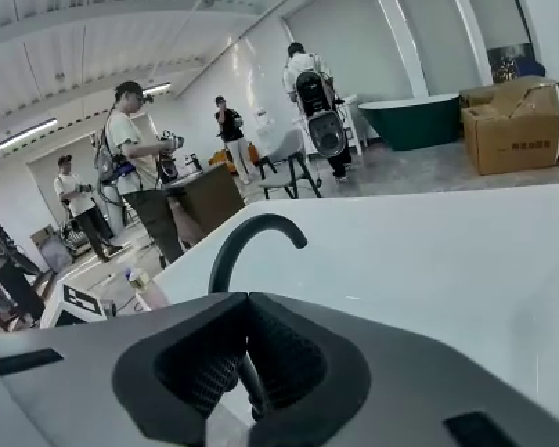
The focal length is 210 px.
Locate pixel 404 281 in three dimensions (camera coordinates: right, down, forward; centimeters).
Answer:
(40.3, 19.3, 64.8)

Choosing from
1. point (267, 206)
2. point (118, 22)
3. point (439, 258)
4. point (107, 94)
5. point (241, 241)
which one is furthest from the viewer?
point (107, 94)

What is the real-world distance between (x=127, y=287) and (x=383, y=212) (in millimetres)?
2465

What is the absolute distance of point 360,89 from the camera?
2.931 meters

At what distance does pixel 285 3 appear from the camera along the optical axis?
245.2 cm

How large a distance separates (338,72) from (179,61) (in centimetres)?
338.8

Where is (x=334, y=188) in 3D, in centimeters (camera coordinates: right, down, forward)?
(62.6, -38.2, 237.5)

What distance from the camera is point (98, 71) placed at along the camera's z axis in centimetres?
225.3

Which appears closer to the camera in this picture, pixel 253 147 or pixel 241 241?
pixel 241 241

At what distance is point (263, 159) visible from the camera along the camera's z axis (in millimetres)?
2045

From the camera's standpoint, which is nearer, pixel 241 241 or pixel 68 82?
pixel 241 241

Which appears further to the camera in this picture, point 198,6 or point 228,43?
point 228,43

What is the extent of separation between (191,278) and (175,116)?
6.389 meters

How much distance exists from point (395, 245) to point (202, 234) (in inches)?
59.31

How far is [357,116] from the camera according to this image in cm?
297.8

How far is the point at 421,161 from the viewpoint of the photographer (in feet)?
6.979

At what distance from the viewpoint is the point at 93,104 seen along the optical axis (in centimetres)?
320.0

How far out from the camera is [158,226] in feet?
4.946

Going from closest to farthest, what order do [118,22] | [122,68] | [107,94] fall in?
1. [118,22]
2. [122,68]
3. [107,94]

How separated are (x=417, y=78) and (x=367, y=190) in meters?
1.973

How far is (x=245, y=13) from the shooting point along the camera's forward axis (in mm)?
2382

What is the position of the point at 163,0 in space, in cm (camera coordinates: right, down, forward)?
(-131.9, -266.7, 145.5)

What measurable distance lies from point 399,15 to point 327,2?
1.162 meters
